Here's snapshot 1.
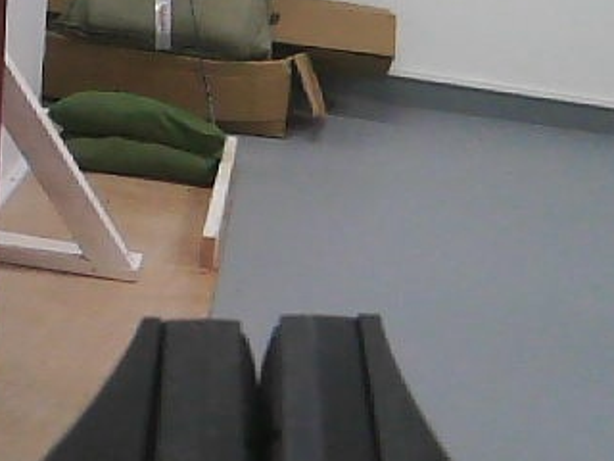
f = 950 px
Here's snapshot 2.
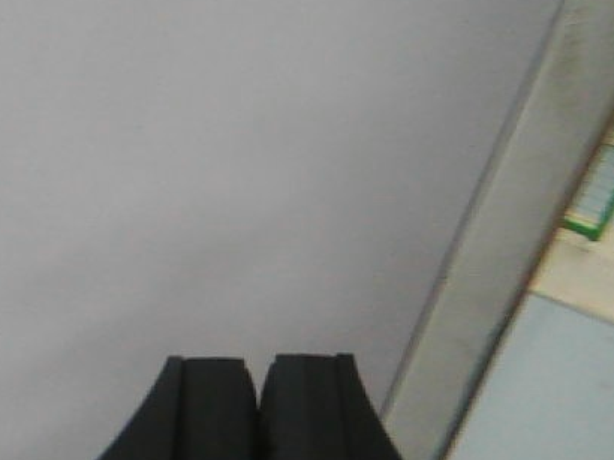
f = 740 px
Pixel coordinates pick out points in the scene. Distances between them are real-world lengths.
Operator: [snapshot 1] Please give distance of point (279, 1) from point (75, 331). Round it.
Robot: 6 ft
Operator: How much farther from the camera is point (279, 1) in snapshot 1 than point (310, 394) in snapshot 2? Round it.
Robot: 10 ft
